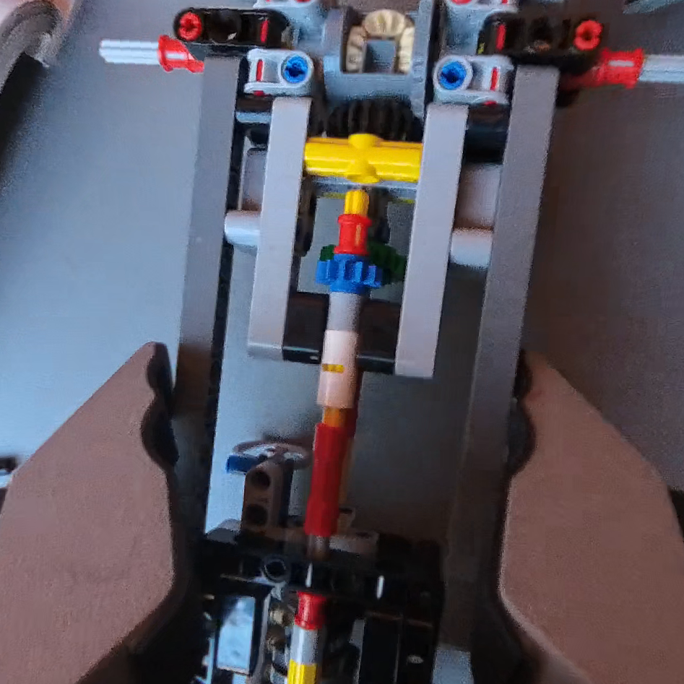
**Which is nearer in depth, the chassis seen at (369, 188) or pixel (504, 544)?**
Pixel (504, 544) is closer.

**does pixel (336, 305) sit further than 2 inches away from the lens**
yes

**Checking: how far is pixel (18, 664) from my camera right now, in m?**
It's about 0.061 metres away.

